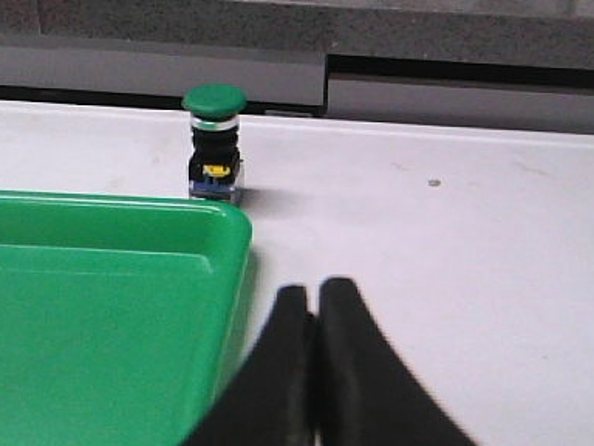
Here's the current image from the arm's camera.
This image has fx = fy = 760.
Estimate the left/right move needed to align the gripper with the green button @ (x=217, y=99). Roughly is fine.
Maybe 59 millimetres to the left.
Compute the distance along the gripper's forward axis from the finger tips to the green button @ (x=217, y=99). Roughly is fine.
About 343 millimetres.
